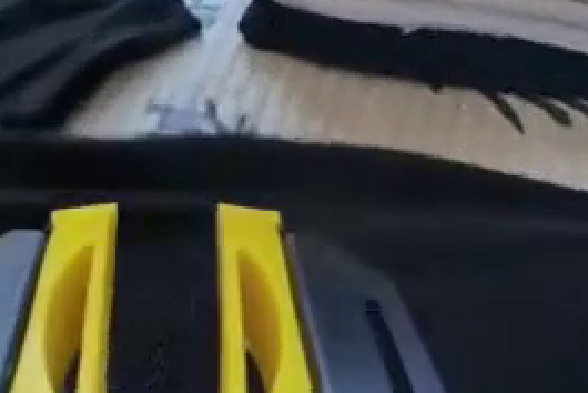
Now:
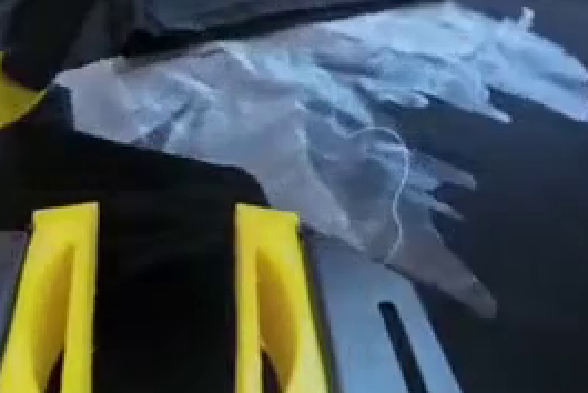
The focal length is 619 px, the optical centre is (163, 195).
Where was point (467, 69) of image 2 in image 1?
out of view
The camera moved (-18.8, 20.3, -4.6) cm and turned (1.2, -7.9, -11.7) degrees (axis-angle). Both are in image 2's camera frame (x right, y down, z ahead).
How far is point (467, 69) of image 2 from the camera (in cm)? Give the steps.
Same point in image 1: out of view, so can't triangulate
Depth ≈ 28.9 cm
